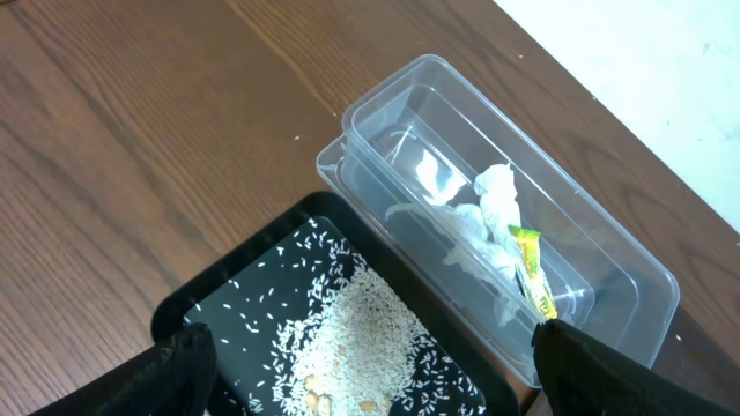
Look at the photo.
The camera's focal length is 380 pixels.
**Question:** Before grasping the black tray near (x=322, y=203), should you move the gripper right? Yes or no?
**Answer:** no

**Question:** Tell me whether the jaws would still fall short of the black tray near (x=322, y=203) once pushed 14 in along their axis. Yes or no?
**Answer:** no

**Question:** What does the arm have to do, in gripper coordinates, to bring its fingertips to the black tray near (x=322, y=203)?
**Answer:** 2.0 in to the left; 3.5 in down; 10.7 in forward

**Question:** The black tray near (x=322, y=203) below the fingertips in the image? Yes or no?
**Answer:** no

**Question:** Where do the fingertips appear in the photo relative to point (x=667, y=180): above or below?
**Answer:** below

